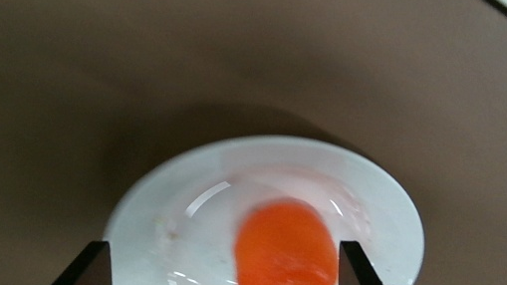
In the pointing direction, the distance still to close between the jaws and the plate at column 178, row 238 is 0.111 meters.
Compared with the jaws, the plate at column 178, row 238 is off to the left.
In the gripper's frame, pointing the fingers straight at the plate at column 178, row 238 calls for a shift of 0.042 meters to the left and 0.046 meters down.
